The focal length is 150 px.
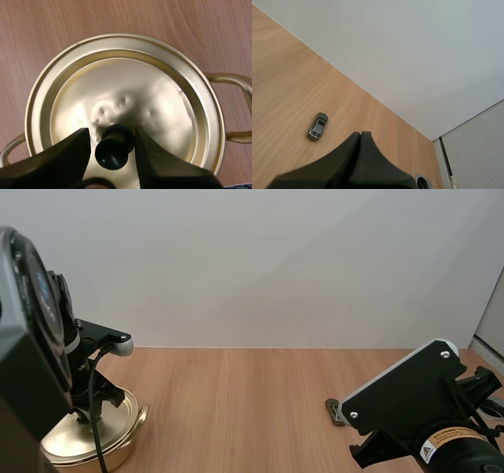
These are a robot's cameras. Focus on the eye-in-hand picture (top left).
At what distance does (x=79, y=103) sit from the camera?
0.450 ft

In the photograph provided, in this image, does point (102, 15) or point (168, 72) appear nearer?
point (168, 72)

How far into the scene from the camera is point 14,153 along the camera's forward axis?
0.243 m

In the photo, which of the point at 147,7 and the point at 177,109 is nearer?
the point at 177,109

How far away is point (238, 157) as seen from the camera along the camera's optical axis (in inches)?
7.49

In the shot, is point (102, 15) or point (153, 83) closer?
point (153, 83)

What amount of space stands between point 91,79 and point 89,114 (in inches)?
1.26

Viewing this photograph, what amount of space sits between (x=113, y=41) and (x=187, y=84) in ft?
0.218

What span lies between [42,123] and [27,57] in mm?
127

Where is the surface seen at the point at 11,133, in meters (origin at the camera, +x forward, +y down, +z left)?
(0.239, 0.062, 0.185)

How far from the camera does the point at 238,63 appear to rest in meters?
0.176

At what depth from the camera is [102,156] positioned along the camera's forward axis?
0.102m

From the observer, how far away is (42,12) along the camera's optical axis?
20.3cm

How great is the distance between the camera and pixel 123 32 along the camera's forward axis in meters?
0.190

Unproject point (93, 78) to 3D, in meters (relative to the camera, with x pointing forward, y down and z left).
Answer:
(0.132, -0.014, 0.030)

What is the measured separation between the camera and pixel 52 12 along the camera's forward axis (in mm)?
200

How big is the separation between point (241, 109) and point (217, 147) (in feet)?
0.316

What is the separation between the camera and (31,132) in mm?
140

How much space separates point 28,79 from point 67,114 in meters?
0.126

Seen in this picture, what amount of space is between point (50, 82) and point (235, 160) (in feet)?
0.758

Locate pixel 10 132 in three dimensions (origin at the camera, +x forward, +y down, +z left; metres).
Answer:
(0.239, 0.060, 0.187)
